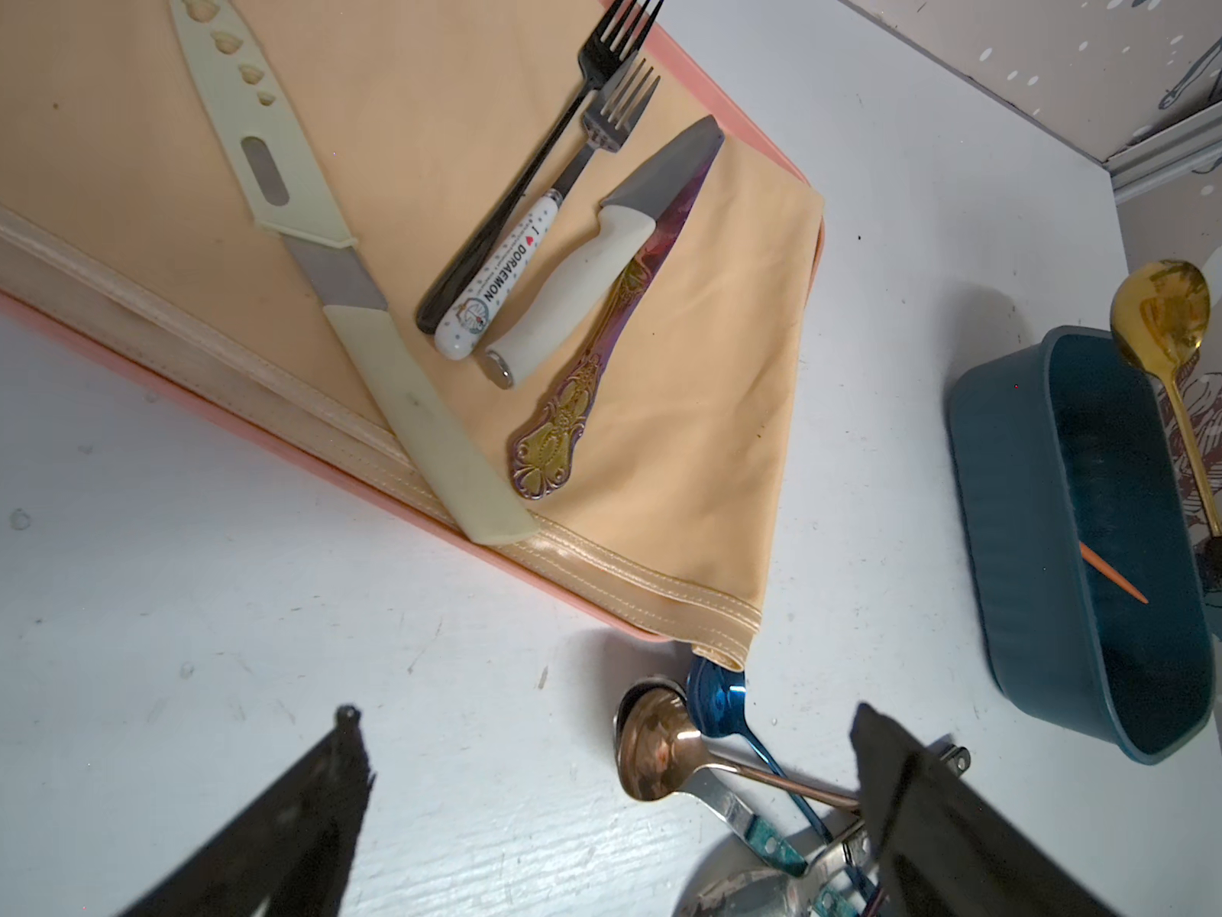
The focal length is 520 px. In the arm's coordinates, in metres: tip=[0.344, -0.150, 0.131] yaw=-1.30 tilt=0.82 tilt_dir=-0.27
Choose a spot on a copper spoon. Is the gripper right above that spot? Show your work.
Copper spoon: pixel (1152, 329)
Spot straight below the gripper: (467, 651)
Gap right in the picture ~ 0.374 m
Gap up in the picture ~ 0.157 m
Picture right, in the arm's axes = (cos(yaw), sin(yaw)) = (cos(-1.30), sin(-1.30)) = (0.267, -0.964)
Picture up, in the arm's axes = (-sin(yaw), cos(yaw)) = (0.964, 0.267)
Move = gap right * picture right + gap up * picture up = 0.374 * (0.267, -0.964) + 0.157 * (0.964, 0.267) = (0.251, -0.319) m
New position = tip + move = (0.344, -0.150) + (0.251, -0.319) = (0.595, -0.469) m
Length of the move = sqrt(0.251**2 + (-0.319)**2) = 0.406 m
Lined up (within 0.02 m)? 0.406 >= 0.02, so no
